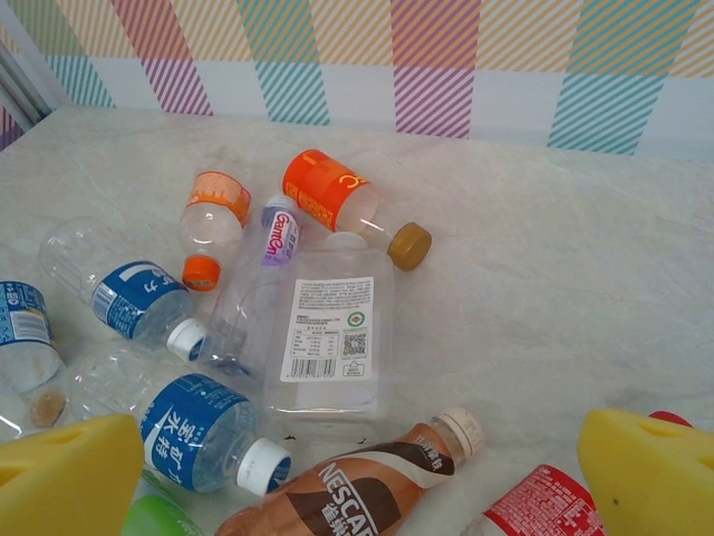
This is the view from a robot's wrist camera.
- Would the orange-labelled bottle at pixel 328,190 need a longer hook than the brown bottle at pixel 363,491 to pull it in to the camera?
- yes
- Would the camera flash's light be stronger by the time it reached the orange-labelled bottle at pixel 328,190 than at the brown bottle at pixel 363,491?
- no
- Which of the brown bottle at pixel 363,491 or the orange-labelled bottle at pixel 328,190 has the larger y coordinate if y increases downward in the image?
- the brown bottle
